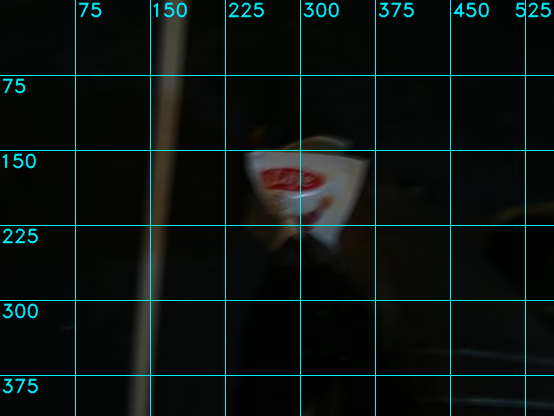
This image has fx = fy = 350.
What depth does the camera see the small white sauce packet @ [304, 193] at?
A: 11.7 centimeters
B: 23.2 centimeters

A: 11.7 centimeters

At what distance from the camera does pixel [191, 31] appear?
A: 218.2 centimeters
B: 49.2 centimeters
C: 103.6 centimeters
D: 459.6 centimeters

B: 49.2 centimeters

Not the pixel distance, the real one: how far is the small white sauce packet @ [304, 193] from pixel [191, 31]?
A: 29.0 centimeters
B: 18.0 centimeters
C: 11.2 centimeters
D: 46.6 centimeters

D: 46.6 centimeters

